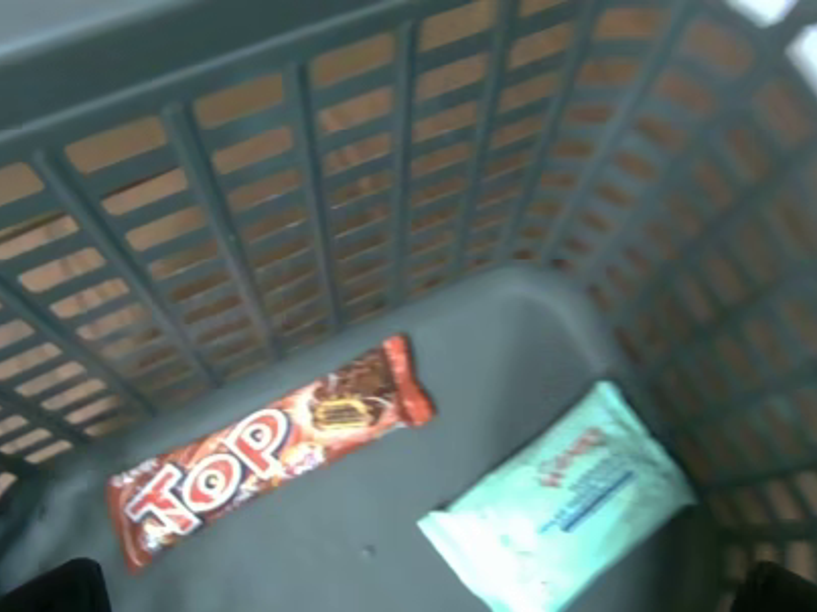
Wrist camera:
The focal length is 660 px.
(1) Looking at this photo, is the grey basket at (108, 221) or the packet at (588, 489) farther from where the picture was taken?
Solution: The packet
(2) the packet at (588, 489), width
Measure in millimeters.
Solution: ~75 mm
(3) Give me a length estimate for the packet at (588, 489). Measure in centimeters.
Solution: ~12.8 cm
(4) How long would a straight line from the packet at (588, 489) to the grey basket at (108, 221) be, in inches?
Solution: ~10.3 in
